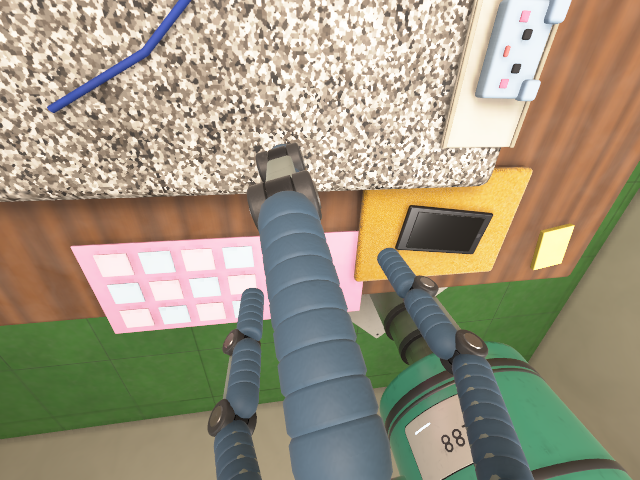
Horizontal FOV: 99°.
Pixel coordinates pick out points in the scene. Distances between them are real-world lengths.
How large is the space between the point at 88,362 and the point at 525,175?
1987 mm

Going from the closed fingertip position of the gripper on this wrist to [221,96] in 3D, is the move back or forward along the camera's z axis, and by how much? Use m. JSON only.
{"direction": "forward", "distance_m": 0.111}

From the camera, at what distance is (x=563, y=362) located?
1.835m

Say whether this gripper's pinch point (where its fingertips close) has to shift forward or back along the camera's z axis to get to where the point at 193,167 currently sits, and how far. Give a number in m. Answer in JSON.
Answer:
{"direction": "forward", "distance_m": 0.143}

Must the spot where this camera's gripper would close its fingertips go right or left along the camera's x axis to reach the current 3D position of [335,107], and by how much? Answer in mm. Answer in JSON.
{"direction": "right", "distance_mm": 23}

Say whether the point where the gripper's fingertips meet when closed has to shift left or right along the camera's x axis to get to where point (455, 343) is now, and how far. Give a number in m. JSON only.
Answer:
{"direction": "right", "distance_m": 0.068}

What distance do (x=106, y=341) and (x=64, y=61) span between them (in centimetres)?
157.0

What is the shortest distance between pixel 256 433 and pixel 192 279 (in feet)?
5.626

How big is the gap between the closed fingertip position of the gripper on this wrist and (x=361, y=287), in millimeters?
353

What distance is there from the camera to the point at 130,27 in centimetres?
24.9

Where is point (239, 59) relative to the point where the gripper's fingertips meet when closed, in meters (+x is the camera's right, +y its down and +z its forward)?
(-0.074, -0.185, 0.097)

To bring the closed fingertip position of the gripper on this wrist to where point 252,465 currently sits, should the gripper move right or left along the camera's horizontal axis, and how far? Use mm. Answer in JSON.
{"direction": "left", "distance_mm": 20}

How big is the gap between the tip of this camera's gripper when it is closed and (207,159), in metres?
0.211

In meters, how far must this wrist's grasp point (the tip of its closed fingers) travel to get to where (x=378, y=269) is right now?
0.323

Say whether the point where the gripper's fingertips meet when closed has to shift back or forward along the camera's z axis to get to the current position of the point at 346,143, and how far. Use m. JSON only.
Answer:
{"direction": "forward", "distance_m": 0.155}

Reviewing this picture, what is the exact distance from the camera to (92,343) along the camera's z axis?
138.5 cm

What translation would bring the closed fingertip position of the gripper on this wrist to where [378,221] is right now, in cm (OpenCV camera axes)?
(9.7, -3.5, 25.2)

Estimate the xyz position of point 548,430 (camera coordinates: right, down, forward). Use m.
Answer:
(0.339, 0.283, 0.408)

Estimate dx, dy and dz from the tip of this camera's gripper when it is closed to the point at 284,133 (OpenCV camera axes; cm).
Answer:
(-3.5, -12.8, 13.8)

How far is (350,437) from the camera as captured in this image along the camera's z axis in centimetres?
3.9
